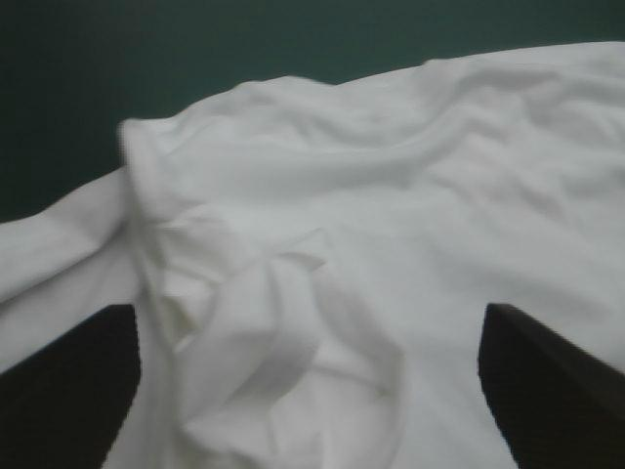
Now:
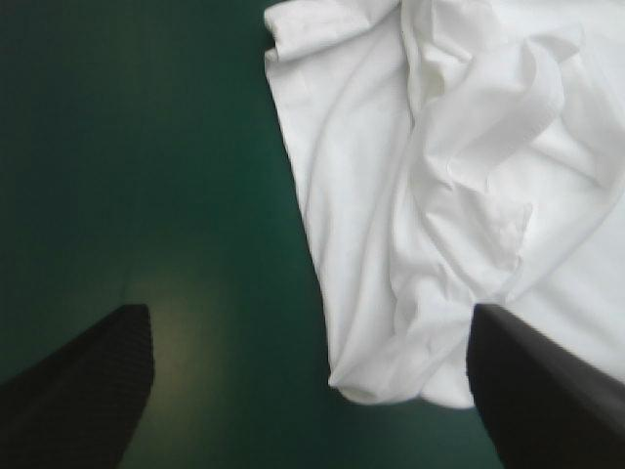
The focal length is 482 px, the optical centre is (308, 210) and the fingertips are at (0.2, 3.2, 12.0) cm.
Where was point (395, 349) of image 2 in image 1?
out of view
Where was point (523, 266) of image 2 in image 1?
out of view
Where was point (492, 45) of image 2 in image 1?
[239, 263]
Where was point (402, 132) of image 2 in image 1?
[161, 370]
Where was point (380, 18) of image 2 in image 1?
[108, 236]
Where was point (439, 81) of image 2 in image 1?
[186, 316]
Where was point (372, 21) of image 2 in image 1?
[99, 241]
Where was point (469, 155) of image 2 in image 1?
[238, 405]
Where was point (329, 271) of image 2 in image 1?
out of view
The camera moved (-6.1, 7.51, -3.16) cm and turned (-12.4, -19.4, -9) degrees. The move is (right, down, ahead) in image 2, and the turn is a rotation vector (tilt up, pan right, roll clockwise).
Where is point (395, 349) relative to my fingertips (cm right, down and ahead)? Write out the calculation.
Match in image 1: out of view, so can't triangulate
Depth ≈ 25.7 cm
Right of the camera = (x - centre x) · depth / focal length = (395 - 308) · 25.7 / 482 = 4.6 cm
Down from the camera = (y - centre y) · depth / focal length = (349 - 210) · 25.7 / 482 = 7.4 cm
Offset = (right, down, depth) - fingertips = (4.6, 7.4, 25.7) - (0.2, 3.2, 12.0) = (4.4, 4.2, 13.7) cm
Would closing now pinch that exact spot? no
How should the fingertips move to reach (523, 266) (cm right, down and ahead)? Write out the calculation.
Match in image 1: out of view, so can't triangulate
Depth ≈ 29.2 cm
Right of the camera = (x - centre x) · depth / focal length = (523 - 308) · 29.2 / 482 = 13.0 cm
Down from the camera = (y - centre y) · depth / focal length = (266 - 210) · 29.2 / 482 = 3.4 cm
Offset = (right, down, depth) - fingertips = (13.0, 3.4, 29.2) - (0.2, 3.2, 12.0) = (12.8, 0.2, 17.2) cm
Would closing now pinch that exact spot? no
